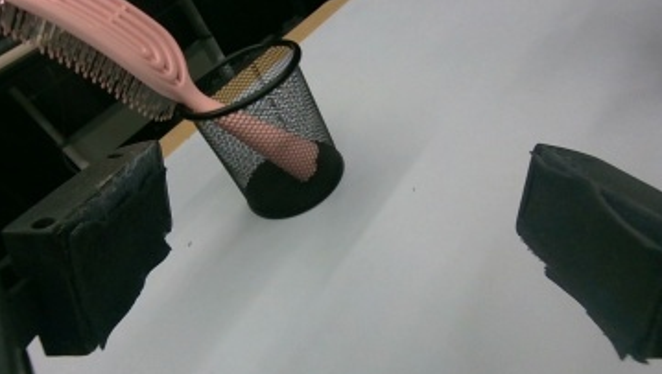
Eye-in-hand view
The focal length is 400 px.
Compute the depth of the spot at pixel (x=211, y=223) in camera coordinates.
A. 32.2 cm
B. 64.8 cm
A
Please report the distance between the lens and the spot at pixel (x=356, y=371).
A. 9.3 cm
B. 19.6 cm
B
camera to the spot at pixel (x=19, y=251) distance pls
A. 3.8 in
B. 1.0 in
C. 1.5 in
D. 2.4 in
D
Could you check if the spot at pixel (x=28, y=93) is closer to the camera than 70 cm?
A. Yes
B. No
B
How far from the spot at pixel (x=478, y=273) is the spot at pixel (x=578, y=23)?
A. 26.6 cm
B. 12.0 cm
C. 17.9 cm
A
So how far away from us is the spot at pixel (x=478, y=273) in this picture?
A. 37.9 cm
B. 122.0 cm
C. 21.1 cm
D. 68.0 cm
C
